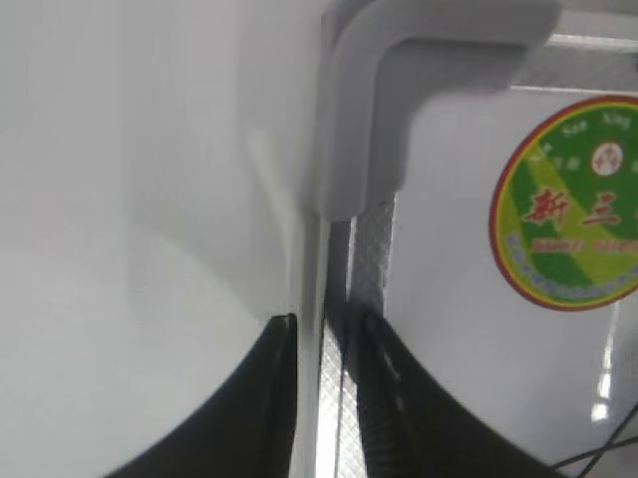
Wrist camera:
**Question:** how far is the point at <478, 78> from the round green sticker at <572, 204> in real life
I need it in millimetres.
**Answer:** 41 mm.

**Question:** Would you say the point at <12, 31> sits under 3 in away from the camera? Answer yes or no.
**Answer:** No.

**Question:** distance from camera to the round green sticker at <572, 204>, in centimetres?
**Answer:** 12.3 cm.

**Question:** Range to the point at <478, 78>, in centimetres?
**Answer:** 11.0 cm.

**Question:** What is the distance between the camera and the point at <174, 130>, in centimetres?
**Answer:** 10.9 cm.

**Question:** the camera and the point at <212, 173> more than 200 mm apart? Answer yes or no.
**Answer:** No.

